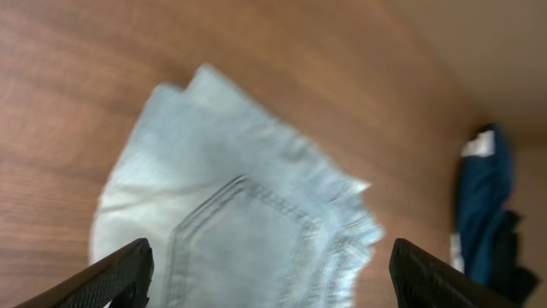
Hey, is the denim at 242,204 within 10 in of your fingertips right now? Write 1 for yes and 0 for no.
1
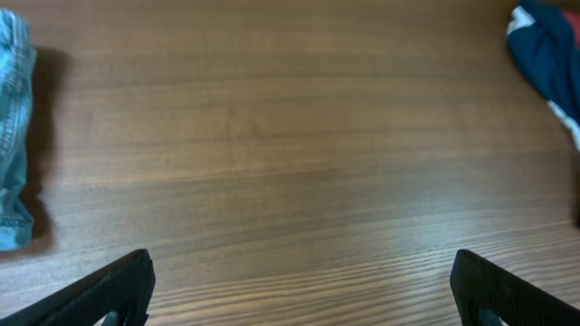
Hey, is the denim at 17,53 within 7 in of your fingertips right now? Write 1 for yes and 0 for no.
0
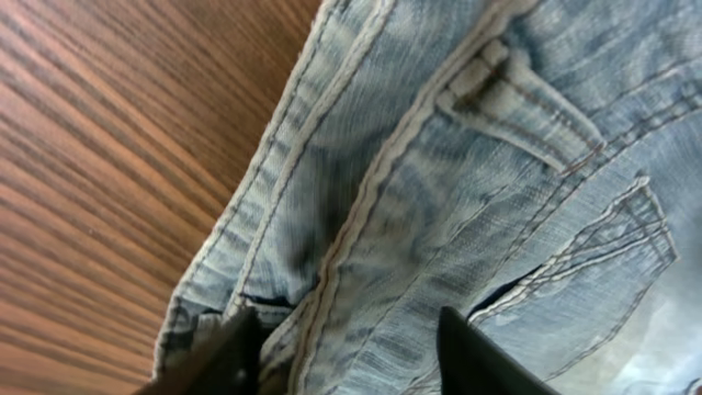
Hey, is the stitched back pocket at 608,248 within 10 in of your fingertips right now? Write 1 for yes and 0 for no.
1
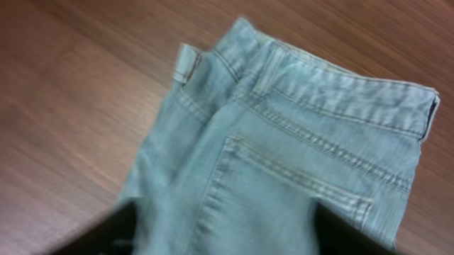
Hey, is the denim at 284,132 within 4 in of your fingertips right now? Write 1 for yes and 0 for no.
0
